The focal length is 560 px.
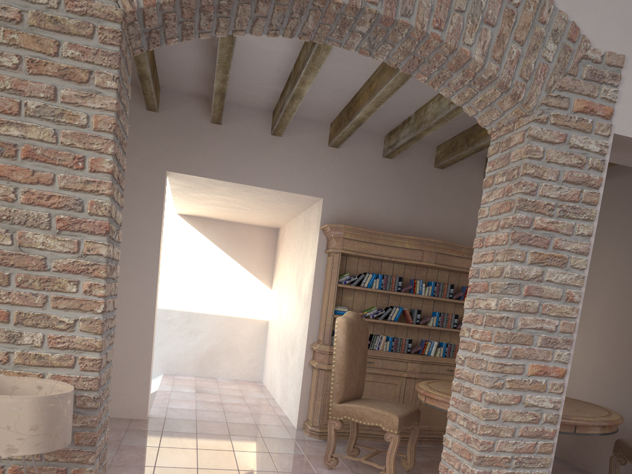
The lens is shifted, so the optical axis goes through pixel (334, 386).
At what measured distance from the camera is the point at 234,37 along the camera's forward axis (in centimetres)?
322

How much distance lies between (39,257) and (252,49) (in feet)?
8.14

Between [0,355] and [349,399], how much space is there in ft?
8.59

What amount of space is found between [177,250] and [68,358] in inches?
233

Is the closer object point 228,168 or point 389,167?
point 228,168

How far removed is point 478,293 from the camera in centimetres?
293

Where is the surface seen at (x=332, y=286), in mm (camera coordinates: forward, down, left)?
(5141, -923, 18)

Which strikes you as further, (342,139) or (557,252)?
(342,139)

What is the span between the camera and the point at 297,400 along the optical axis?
18.6ft

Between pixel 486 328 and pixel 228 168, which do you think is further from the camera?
pixel 228 168

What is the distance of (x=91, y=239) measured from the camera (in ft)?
7.24

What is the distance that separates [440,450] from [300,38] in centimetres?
381

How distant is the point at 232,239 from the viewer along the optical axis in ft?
26.0

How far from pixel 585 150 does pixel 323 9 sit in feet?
4.44

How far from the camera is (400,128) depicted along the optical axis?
4886mm

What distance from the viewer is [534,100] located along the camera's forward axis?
2.54 metres

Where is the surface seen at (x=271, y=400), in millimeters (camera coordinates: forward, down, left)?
(6980, 172, 795)

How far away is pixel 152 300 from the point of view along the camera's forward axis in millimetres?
5050

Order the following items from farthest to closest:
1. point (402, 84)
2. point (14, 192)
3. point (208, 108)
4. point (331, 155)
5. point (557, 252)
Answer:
point (331, 155), point (208, 108), point (402, 84), point (557, 252), point (14, 192)

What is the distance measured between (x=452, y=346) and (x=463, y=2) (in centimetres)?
351

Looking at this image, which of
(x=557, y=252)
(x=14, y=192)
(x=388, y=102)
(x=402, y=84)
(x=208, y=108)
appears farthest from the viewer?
(x=208, y=108)

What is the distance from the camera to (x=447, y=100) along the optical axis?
156 inches

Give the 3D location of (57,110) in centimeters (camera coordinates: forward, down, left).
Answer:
(210, -103, 104)
